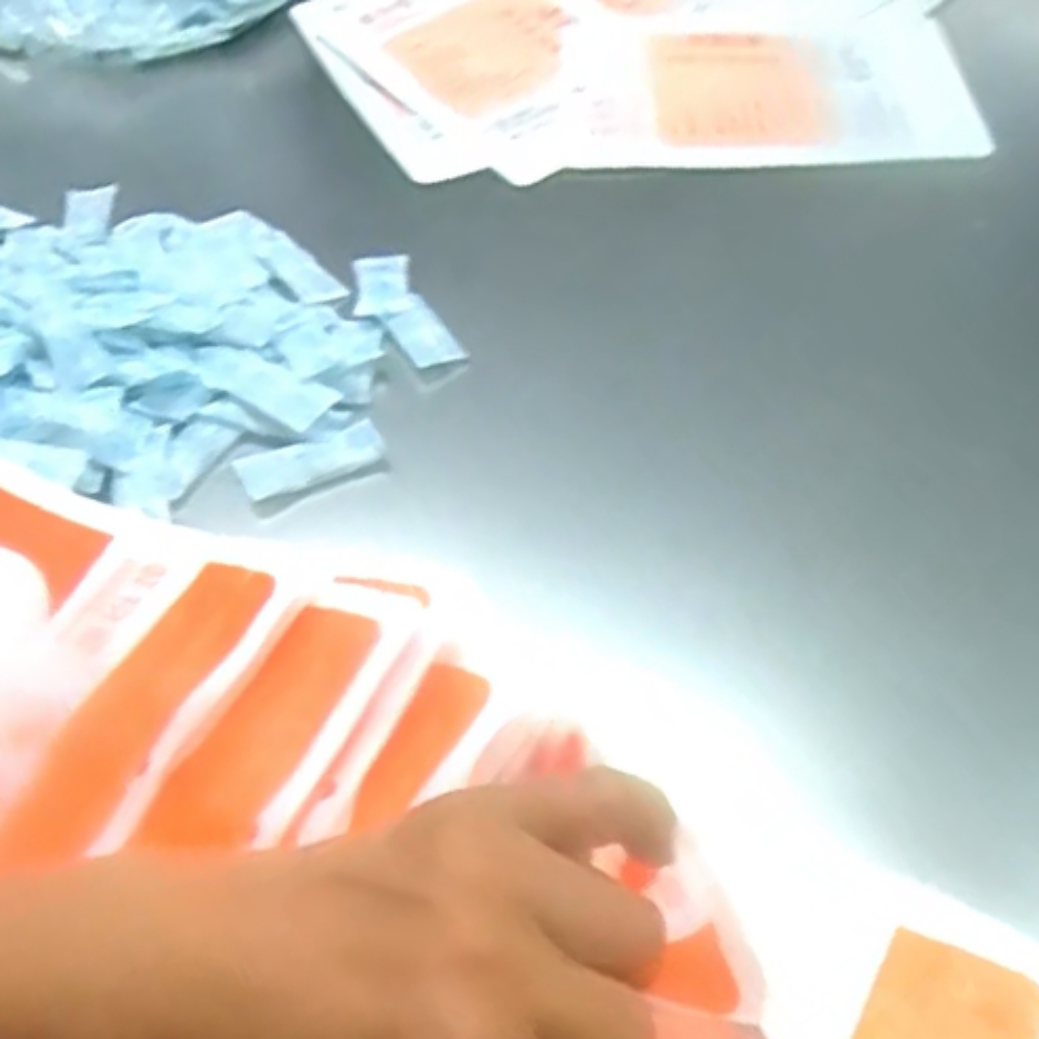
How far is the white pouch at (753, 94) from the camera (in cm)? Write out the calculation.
Endpoints: (565, 116), (975, 102)
True size ≈ 26.3 cm
Apparent size = sqrt((975 - 565)^2 + (116 - 102)^2) = 410 px
Focal length ≈ 1170 px
Depth = focal length * true size / apparent size = 1170 * 26.3 / 410 = 75.1 cm
